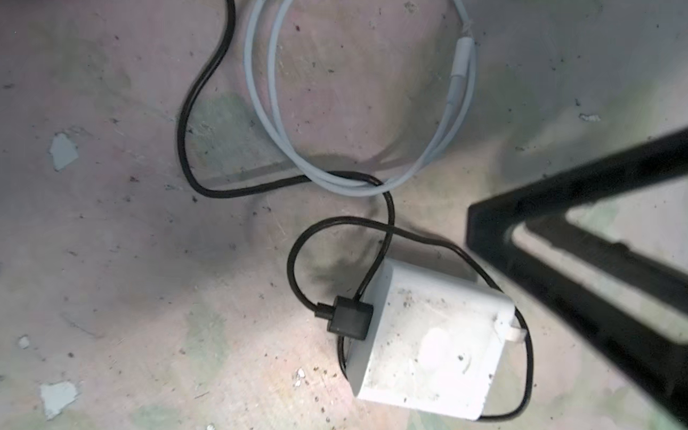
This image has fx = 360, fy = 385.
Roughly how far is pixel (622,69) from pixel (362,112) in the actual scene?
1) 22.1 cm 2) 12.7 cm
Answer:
2
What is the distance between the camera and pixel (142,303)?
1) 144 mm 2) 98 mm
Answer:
1
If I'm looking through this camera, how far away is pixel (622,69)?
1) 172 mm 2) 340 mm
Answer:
1
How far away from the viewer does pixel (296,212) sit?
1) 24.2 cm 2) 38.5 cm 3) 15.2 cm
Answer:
3
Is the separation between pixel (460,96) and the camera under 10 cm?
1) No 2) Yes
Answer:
1
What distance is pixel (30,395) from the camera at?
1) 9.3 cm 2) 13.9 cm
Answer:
2
